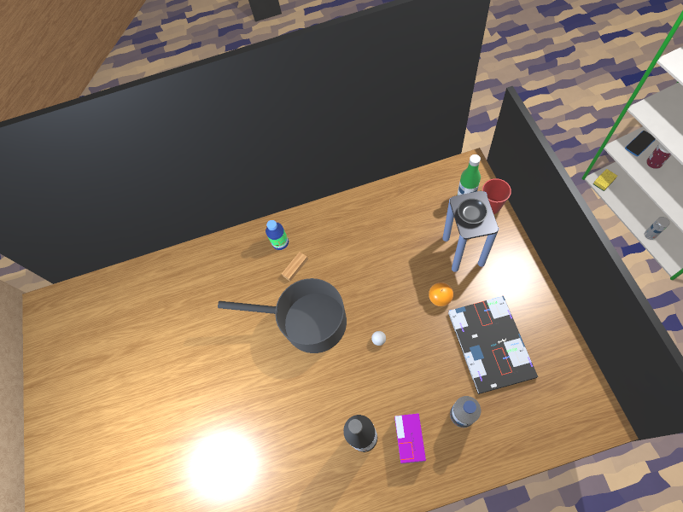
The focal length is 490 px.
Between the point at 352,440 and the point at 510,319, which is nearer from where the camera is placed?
the point at 352,440

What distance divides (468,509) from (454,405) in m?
0.927

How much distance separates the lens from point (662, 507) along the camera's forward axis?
185.3cm

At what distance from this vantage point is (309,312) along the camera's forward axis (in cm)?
151.8

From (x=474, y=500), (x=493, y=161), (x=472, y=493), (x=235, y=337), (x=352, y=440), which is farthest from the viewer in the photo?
(x=474, y=500)

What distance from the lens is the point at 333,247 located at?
160.8 cm

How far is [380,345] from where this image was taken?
1433mm

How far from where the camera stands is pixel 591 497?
1.891 meters

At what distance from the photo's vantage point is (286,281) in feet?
5.171

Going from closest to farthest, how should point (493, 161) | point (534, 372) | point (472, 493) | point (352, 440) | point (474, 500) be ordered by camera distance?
point (352, 440) < point (472, 493) < point (534, 372) < point (493, 161) < point (474, 500)

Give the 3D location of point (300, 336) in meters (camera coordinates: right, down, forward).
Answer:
(-0.124, 0.246, 1.489)

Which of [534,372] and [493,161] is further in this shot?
[493,161]

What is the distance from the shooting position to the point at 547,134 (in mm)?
2610

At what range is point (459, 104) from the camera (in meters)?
1.680

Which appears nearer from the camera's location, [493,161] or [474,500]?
[493,161]

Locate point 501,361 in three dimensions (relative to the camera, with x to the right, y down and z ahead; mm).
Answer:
(452, 298, 1379)

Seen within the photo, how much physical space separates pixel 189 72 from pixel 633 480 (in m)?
2.135

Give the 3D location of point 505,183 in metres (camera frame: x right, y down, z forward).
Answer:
(0.516, -0.227, 1.534)

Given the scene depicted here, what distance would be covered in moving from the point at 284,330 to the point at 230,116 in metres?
0.651

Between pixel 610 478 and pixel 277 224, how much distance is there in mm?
1629

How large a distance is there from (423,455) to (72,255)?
139.7 centimetres

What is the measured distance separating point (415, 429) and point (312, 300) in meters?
0.495

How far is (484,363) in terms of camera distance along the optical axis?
4.535 ft
